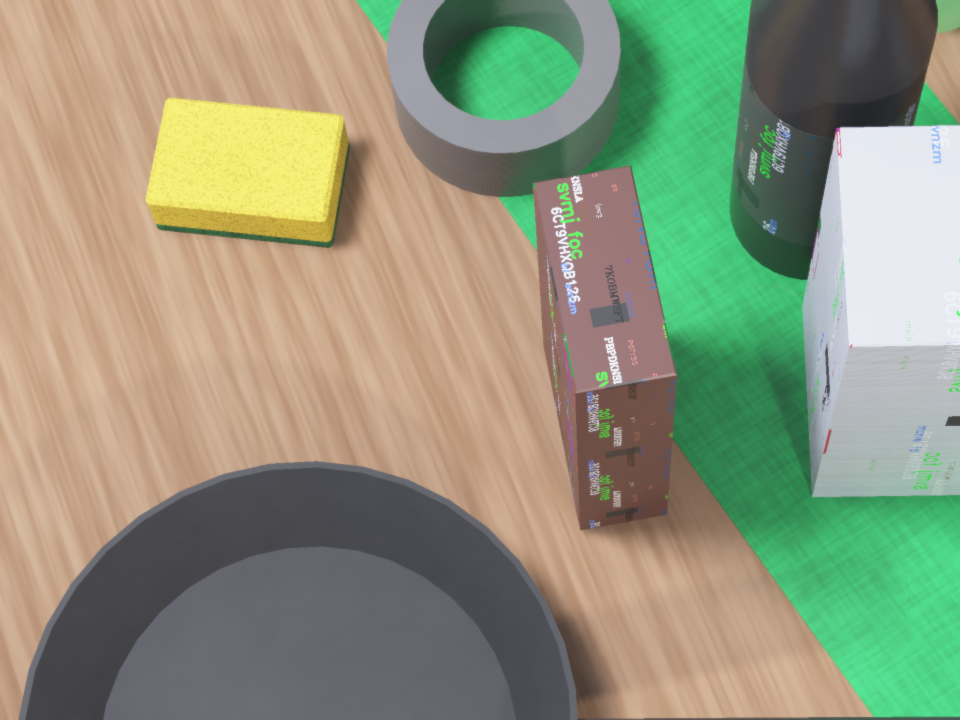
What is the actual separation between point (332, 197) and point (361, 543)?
166 millimetres

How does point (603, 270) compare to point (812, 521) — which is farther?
point (812, 521)

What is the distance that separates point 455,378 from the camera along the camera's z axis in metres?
1.157

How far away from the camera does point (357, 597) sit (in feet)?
3.662

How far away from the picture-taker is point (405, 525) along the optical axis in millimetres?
1105

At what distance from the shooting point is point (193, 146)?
3.840 ft

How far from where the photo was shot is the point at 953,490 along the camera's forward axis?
3.661ft

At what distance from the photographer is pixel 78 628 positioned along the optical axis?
42.79 inches

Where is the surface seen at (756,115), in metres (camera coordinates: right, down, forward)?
(0.117, -0.104, 1.049)

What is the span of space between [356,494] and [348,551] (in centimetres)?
3.5

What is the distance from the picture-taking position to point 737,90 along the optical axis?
1.203m

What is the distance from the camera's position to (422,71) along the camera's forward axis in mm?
1161

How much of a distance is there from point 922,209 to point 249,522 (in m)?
0.339

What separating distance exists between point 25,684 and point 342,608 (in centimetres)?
14.5

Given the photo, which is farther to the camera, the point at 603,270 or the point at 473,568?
the point at 473,568

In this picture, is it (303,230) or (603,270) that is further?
(303,230)

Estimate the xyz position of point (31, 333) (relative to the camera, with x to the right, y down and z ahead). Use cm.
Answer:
(-21.3, -1.3, 117.5)
